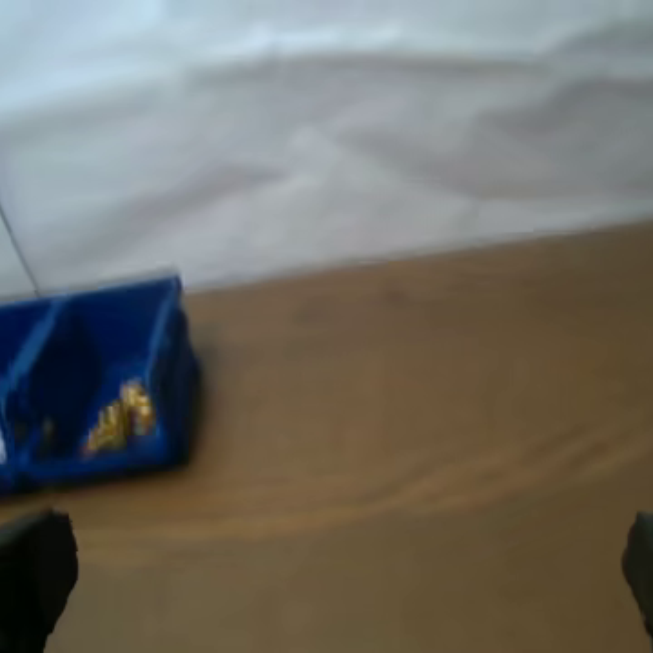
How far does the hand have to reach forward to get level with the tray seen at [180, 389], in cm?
Approx. 29.1 centimeters.
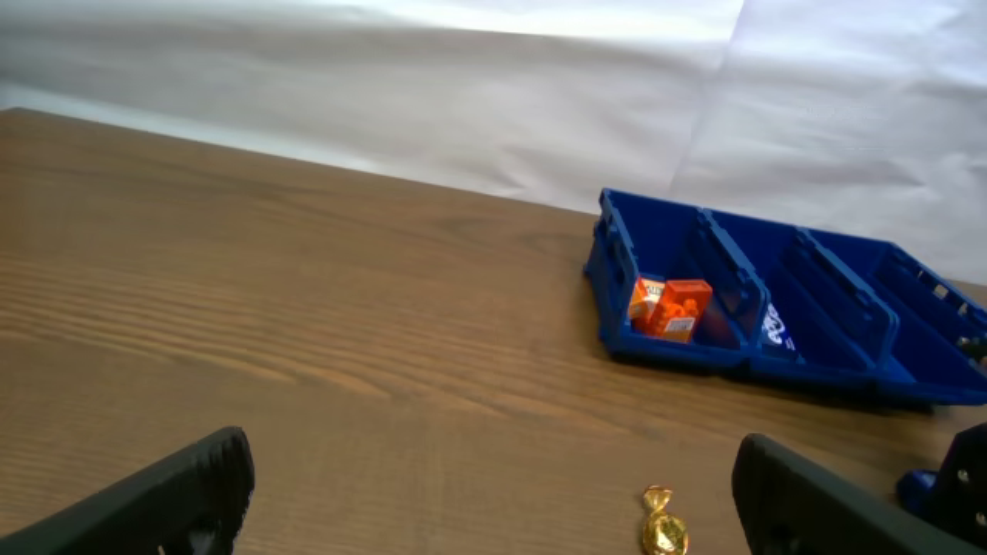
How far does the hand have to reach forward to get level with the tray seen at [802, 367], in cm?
Approx. 25.2 centimeters.
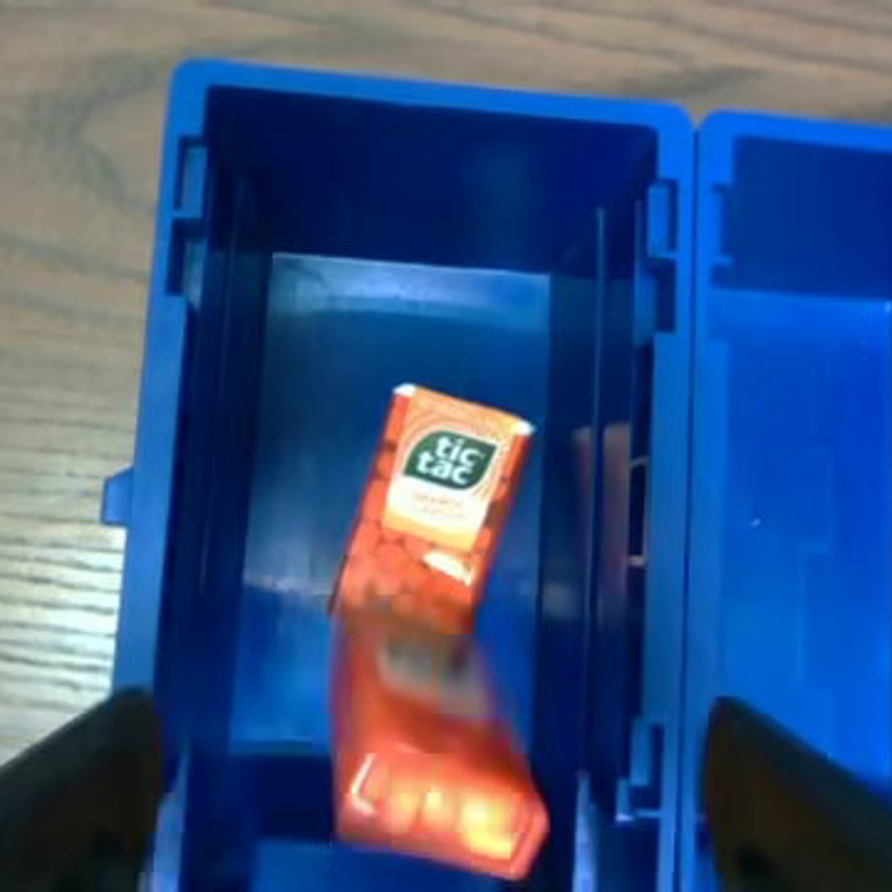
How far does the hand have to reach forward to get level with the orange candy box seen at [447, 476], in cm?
Approx. 10.3 centimeters.
